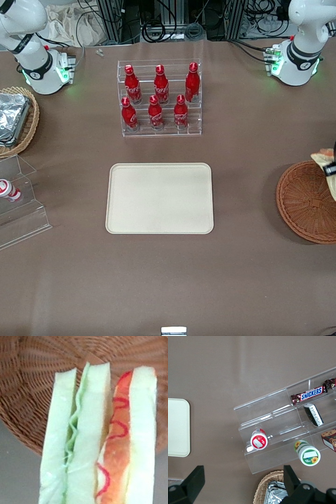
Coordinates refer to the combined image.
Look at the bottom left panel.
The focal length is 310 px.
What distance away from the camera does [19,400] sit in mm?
480

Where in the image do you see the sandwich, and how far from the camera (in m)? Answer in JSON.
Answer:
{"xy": [97, 489], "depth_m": 0.115}

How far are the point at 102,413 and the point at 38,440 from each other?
35.3 centimetres

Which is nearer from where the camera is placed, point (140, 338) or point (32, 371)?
point (140, 338)

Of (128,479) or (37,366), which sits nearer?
(128,479)

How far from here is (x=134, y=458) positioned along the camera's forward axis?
0.117m

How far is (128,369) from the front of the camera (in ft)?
1.416

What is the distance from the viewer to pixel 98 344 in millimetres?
433

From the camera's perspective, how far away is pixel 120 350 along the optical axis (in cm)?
42.5

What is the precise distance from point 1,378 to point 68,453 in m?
0.359

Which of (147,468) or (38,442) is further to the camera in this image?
(38,442)

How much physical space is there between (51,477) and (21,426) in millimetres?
359

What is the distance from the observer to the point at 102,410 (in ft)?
0.433

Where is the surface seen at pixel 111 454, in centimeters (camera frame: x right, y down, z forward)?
(1.1, 1.3, 11.9)

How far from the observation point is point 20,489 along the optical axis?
56.4 cm

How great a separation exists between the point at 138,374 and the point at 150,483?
0.160ft

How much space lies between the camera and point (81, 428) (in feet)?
0.425

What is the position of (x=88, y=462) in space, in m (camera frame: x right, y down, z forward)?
(0.002, 0.016, 0.120)
